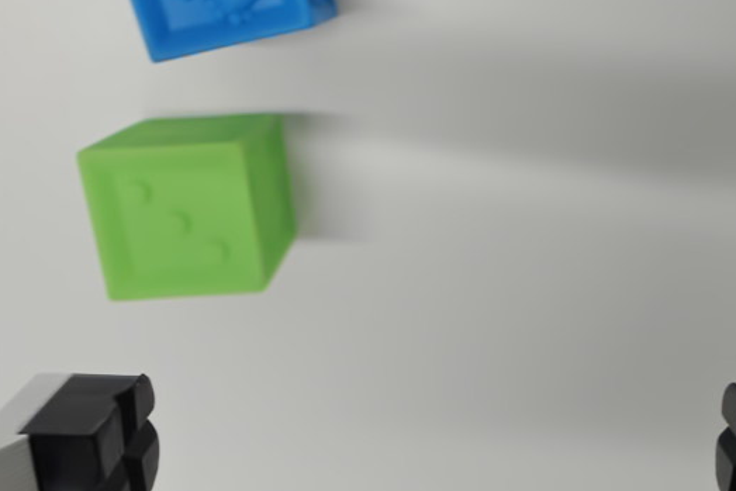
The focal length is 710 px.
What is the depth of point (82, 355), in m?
0.312
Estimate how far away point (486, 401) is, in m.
0.319
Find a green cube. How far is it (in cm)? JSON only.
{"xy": [190, 194], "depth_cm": 23.7}
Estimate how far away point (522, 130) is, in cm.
28.2
